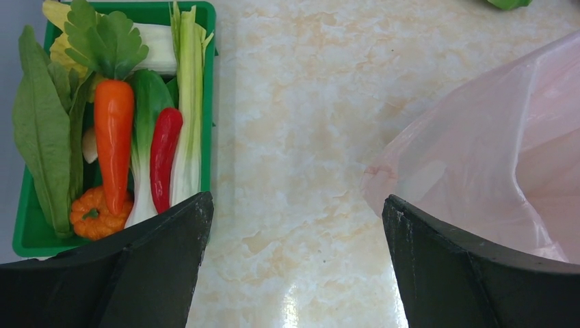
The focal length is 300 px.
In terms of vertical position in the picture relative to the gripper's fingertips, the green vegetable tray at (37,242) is further down.
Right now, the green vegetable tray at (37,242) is 422 millimeters from the gripper tips.
